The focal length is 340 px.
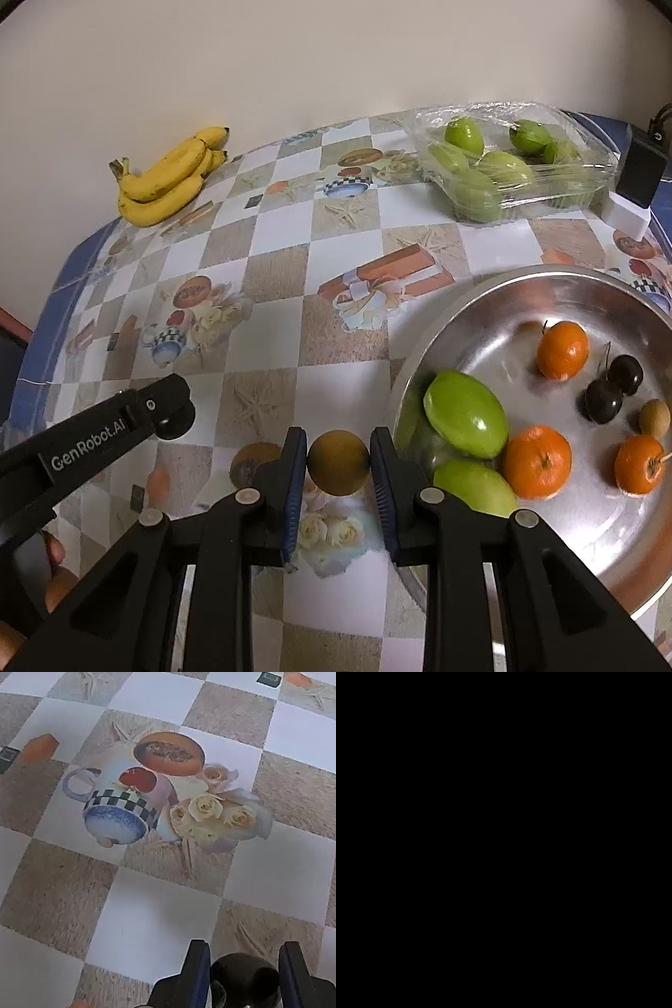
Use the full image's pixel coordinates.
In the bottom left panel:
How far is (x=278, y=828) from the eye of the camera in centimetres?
21.7

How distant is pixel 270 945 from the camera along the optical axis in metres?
0.18

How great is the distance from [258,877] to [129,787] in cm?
10.5

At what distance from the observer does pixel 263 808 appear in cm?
22.4

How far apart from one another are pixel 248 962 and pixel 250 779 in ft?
0.50

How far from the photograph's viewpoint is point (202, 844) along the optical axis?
0.21 metres

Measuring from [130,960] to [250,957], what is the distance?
88mm

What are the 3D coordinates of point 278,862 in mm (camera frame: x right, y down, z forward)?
(69, 14, 206)

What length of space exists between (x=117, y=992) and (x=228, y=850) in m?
0.11

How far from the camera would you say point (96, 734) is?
255mm

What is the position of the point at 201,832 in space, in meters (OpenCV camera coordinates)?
(0.021, -0.005, 0.216)

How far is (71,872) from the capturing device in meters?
0.21

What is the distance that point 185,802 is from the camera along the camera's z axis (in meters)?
0.23

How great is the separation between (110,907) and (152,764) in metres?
0.10

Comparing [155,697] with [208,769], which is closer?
[208,769]

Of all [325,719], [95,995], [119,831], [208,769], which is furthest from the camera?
[325,719]

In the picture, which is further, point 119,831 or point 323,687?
point 323,687

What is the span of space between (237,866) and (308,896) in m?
0.05

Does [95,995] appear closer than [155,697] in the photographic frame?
Yes

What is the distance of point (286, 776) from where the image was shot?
23.7cm

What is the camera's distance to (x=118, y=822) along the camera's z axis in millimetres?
221

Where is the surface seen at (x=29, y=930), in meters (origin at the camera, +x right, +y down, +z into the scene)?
(-0.086, 0.052, 0.191)

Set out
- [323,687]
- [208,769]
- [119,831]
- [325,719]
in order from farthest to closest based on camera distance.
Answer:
[323,687]
[325,719]
[208,769]
[119,831]
